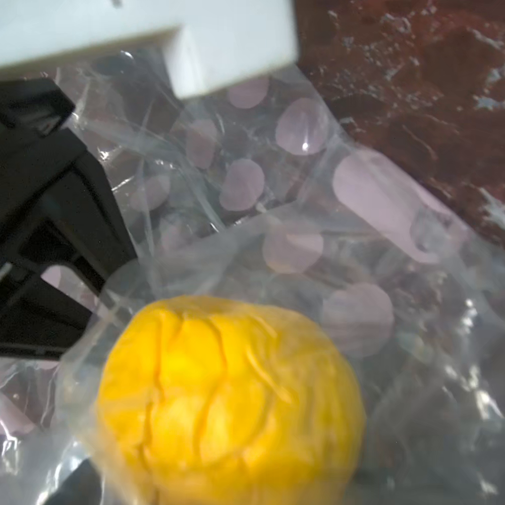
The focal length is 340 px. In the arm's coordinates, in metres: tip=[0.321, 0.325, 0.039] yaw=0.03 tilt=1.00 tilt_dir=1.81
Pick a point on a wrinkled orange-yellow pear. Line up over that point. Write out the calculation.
Wrinkled orange-yellow pear: pixel (231, 412)
Spot straight below the gripper: (227, 475)
Error right in the picture: about 0.010 m
Error up in the picture: about 0.011 m
Picture right, in the arm's axes = (cos(yaw), sin(yaw)) = (cos(0.03), sin(0.03)) = (1.000, 0.030)
Picture up, in the arm's axes = (-sin(yaw), cos(yaw)) = (-0.030, 1.000)
Move = error right * picture right + error up * picture up = 0.010 * (1.000, 0.030) + 0.011 * (-0.030, 1.000) = (0.010, 0.011) m
Target = tip + move = (0.321, 0.325) + (0.010, 0.011) = (0.331, 0.336) m
Length of the move = sqrt(0.010^2 + 0.011^2) = 0.015 m
Lined up to begin with (within 0.02 m)? 0.015 < 0.02, so yes
